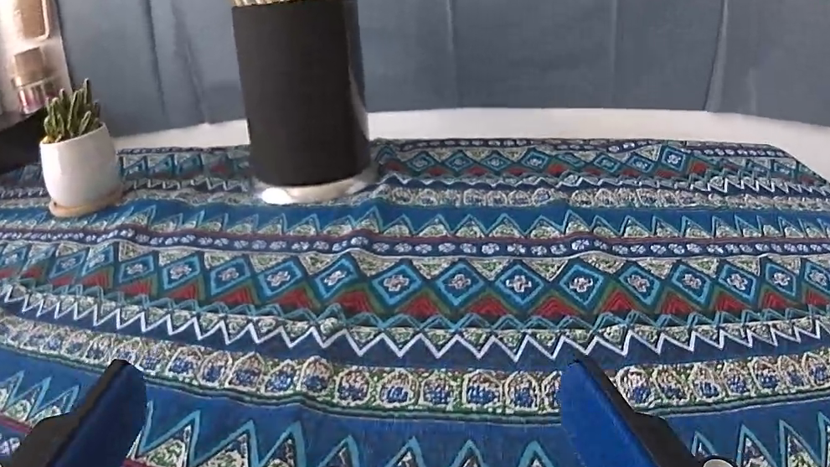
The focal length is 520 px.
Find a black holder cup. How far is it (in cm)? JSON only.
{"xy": [297, 53], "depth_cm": 38.2}
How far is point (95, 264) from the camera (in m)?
0.344
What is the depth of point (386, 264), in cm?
32.0
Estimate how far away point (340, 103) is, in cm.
40.9
